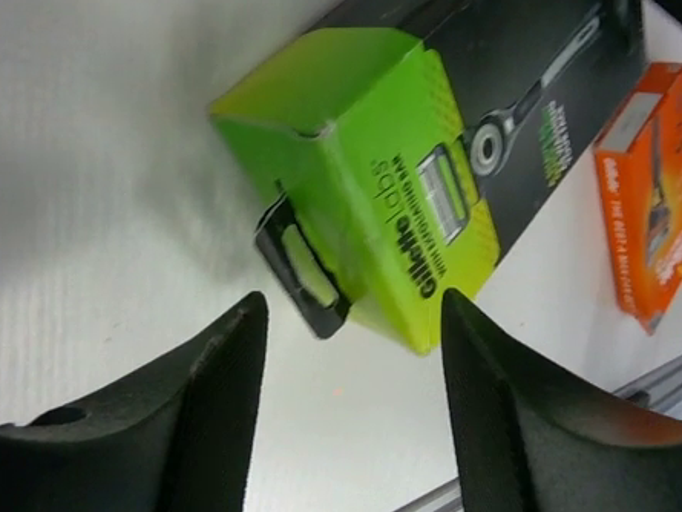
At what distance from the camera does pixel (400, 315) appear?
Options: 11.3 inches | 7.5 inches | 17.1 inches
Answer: 7.5 inches
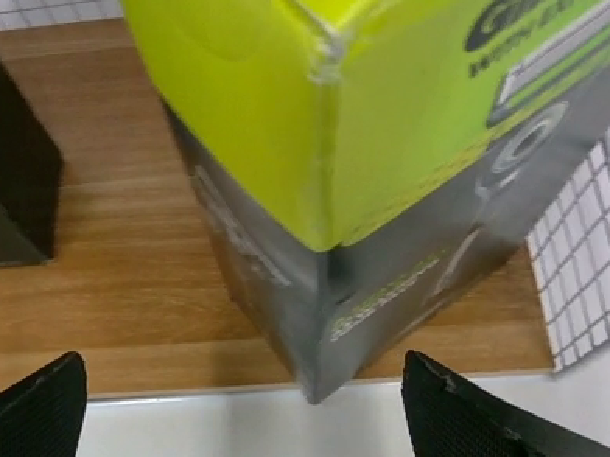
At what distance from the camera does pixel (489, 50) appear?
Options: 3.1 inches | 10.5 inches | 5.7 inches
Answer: 3.1 inches
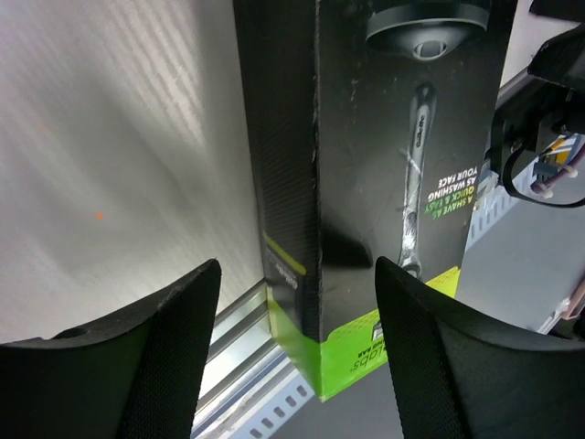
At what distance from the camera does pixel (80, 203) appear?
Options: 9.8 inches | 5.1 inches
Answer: 5.1 inches
